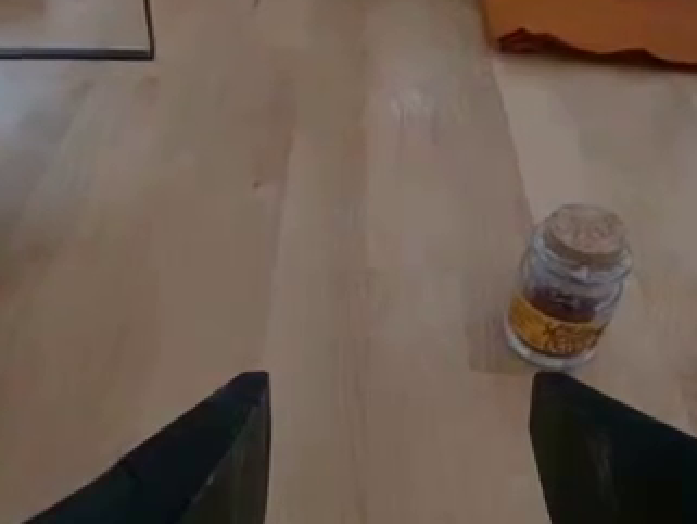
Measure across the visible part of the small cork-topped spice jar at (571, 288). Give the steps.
Physical size ≈ 4.0 cm
Edges: (519, 269), (616, 305)
Size in the image = √((616 − 519)² + (305 − 269)²) = 103 px
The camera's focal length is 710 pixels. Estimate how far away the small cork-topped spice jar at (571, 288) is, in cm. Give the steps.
Distance from the camera = focal length × physical size / size in the image = 710 × 4.0 / 103 = 27.6 cm
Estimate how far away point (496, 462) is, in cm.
27.1
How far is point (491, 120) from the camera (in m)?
0.443
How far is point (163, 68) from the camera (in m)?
0.471
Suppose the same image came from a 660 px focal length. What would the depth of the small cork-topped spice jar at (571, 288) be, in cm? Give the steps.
Distance from the camera = focal length × physical size / size in the image = 660 × 4.0 / 103 = 25.6 cm
